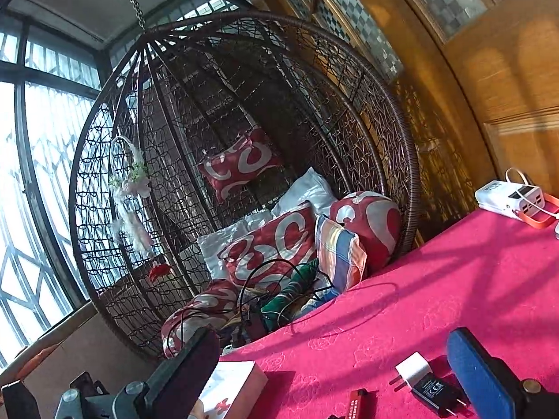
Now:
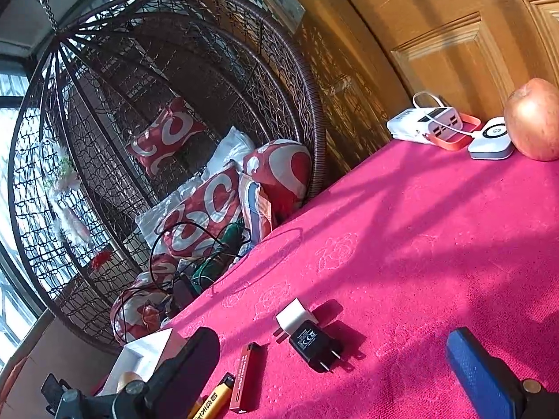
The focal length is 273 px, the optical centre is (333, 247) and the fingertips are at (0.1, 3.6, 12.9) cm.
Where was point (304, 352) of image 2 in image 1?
[432, 400]
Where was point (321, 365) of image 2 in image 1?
[448, 412]
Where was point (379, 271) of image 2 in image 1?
[485, 334]
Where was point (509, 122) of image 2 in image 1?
out of view
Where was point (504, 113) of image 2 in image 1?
out of view
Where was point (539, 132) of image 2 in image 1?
out of view
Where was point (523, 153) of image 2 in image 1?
out of view
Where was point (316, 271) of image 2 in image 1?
[422, 328]
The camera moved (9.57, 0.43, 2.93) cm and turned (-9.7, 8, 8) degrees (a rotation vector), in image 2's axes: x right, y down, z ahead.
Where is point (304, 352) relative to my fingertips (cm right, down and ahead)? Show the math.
Match in image 1: (432, 400)
Lens distortion: too large to triangulate
Depth ≈ 20.4 cm
Right of the camera ≈ -2.3 cm
Down from the camera ≈ 8.3 cm
Offset = (right, down, depth) − fingertips = (-2.3, 8.3, 20.4) − (0.1, 3.6, 12.9) = (-2.4, 4.7, 7.5) cm
Between the fingers? no
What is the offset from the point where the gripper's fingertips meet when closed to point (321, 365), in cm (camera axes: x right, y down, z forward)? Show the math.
Match in image 1: (448, 412)
Lens distortion: too large to triangulate
Depth ≈ 19.9 cm
Right of the camera ≈ -0.9 cm
Down from the camera ≈ 9.2 cm
Offset = (right, down, depth) − fingertips = (-0.9, 9.2, 19.9) − (0.1, 3.6, 12.9) = (-1.0, 5.6, 7.0) cm
Between the fingers? no
